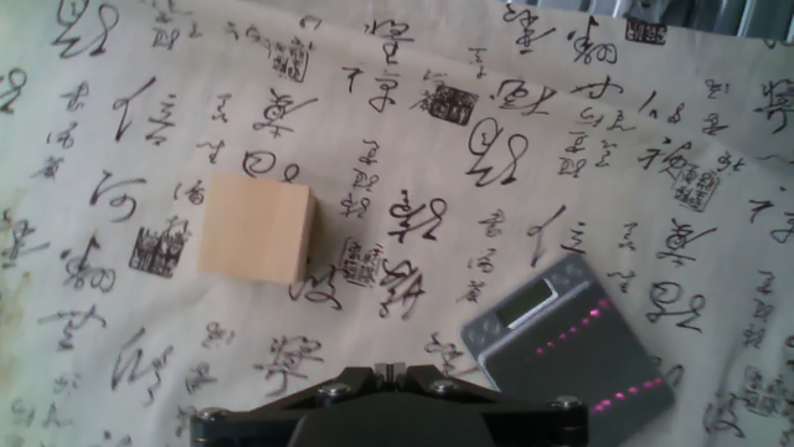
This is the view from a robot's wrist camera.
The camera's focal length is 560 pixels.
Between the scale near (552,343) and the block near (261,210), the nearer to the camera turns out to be the block.
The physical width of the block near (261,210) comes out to 6.2 cm.
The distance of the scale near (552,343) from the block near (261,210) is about 21.5 cm.
